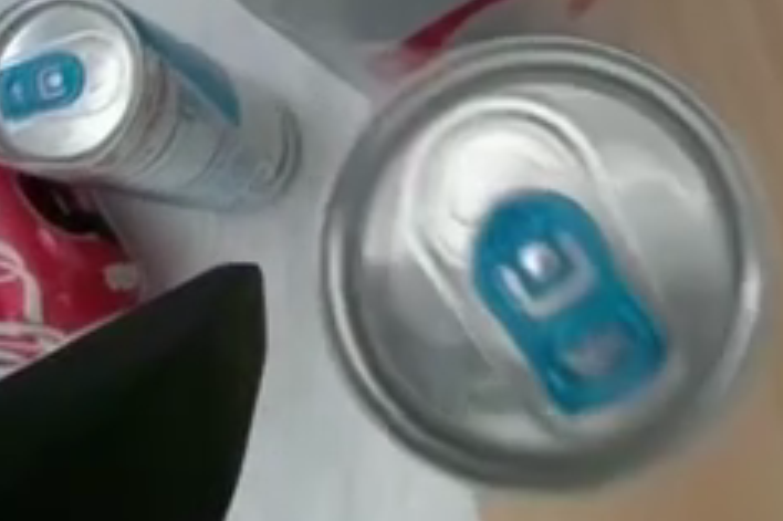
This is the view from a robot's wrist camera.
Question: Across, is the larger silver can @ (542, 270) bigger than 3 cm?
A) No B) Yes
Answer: B) Yes

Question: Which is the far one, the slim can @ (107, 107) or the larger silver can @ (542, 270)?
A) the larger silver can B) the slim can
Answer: B) the slim can

